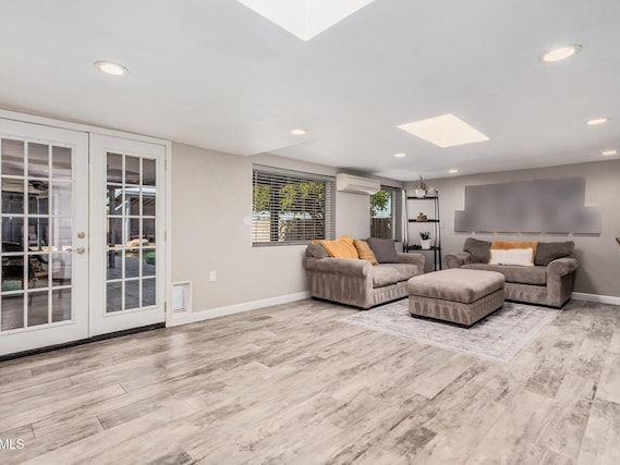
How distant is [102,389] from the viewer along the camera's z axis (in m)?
2.22

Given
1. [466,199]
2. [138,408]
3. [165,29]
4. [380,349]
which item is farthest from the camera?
[466,199]

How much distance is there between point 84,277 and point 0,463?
183cm

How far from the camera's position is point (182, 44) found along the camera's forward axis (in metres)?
1.78

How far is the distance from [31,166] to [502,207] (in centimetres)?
653

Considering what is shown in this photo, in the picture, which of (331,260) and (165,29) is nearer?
(165,29)

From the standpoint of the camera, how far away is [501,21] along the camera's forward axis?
1623 mm

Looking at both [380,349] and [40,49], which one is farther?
[380,349]

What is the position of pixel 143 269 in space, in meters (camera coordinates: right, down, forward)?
(-1.76, 0.39, 3.49)

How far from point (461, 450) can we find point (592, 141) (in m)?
4.01

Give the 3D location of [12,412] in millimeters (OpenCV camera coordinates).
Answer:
(-1756, 1060, 1927)

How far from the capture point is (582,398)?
2224 mm

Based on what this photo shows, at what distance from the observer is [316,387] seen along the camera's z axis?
91.0 inches

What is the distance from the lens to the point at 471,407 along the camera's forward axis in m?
2.08

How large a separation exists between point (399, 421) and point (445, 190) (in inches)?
220

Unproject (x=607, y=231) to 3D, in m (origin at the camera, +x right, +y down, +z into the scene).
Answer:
(4.31, -0.02, 5.14)

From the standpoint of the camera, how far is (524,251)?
5381 millimetres

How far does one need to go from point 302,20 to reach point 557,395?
2721mm

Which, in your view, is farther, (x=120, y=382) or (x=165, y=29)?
(x=120, y=382)

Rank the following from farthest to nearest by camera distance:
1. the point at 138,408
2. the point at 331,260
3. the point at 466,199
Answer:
the point at 466,199 > the point at 331,260 > the point at 138,408

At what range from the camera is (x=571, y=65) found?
2.10 metres

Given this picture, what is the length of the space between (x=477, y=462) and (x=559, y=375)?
4.67 ft

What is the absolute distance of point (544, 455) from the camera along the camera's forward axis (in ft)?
5.44
